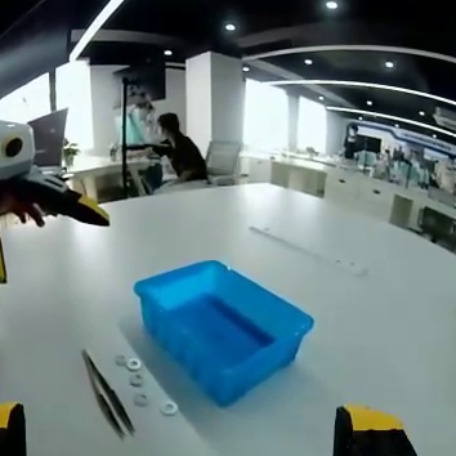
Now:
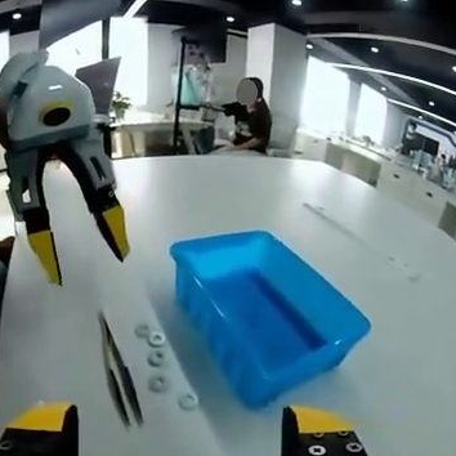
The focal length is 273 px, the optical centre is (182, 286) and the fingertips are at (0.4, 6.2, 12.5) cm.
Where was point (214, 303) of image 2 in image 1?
[178, 326]
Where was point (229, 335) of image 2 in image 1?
[195, 350]
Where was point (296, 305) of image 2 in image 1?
[250, 318]
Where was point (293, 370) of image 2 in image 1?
[251, 368]
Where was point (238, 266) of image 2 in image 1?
[196, 293]
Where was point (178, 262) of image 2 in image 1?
[142, 297]
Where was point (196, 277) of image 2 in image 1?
[160, 308]
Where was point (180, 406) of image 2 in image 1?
[163, 414]
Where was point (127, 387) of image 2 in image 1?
[116, 406]
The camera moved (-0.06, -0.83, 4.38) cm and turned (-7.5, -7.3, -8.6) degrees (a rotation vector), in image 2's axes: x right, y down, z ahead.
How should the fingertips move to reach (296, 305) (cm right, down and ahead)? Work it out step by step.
Same point in image 1: (250, 318)
Lens distortion: too large to triangulate
Depth ~ 26.6 cm
Right of the camera ~ 11.9 cm
Down from the camera ~ 2.0 cm
From the fingertips = (right, down, depth) - fingertips = (11.9, 2.0, 26.6) - (0.4, 6.2, 12.5) = (11.5, -4.2, 14.1) cm
Would closing now pinch that exact spot? no
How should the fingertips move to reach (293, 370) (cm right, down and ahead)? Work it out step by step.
Same point in image 1: (251, 368)
Lens distortion: too large to triangulate
Depth ~ 15.6 cm
Right of the camera ~ 6.9 cm
Down from the camera ~ 5.3 cm
From the fingertips = (right, down, depth) - fingertips = (6.9, 5.3, 15.6) - (0.4, 6.2, 12.5) = (6.5, -0.9, 3.1) cm
Would closing now pinch that exact spot? no
